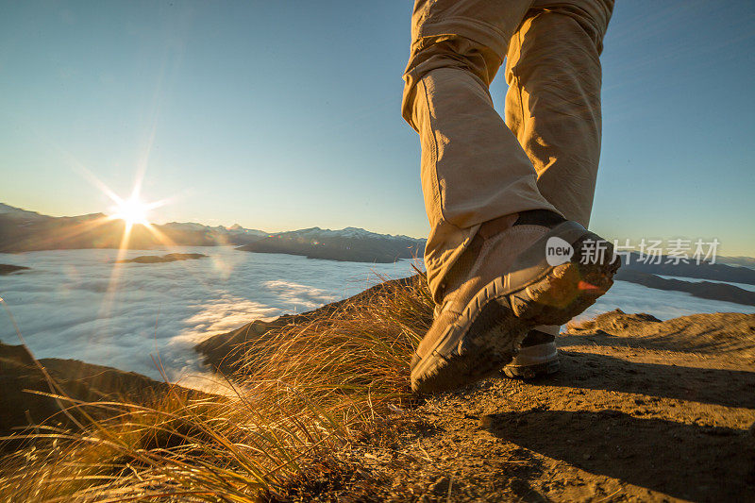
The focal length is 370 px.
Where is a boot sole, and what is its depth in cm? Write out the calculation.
Location: (510, 321)
Edge pixels: (411, 385), (612, 255)
Apparent span = √((612 − 411)² + (385 − 255)²) = 239 px
Physical span ≈ 27.1 cm
Depth = focal length × physical span / apparent span = 370 × 27.1 / 239 = 42.0 cm
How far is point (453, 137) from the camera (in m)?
0.48
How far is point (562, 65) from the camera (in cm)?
61.8
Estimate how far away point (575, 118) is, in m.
0.61
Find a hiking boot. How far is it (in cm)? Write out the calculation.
Location: (509, 294)
Edge pixels: (412, 377), (586, 230)
Apparent span = √((586 − 412)² + (377 − 230)²) = 228 px
Physical span ≈ 25.9 cm
Depth = focal length × physical span / apparent span = 370 × 25.9 / 228 = 42.0 cm
